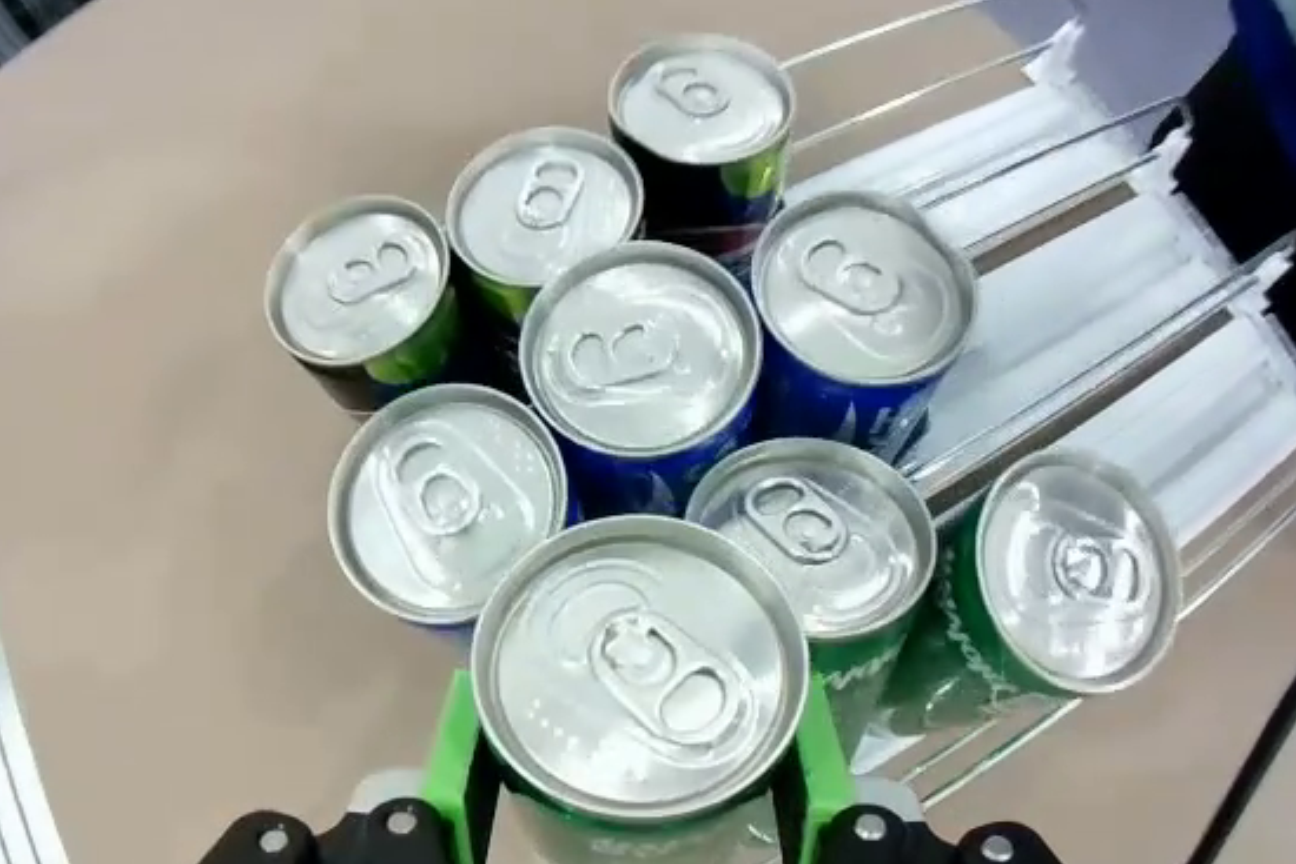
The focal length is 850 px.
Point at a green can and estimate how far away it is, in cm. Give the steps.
Pixel: (637, 702)
Edges: (476, 632), (758, 792)
Size in pixels = sqrt((758 - 476)^2 + (792 - 632)^2) = 324 px
True size: about 4.6 cm
Depth = focal length * true size / size in pixels = 850 * 4.6 / 324 = 12.1 cm
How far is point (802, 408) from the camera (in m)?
0.190
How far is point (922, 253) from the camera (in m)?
0.184
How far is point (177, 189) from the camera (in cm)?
39.2
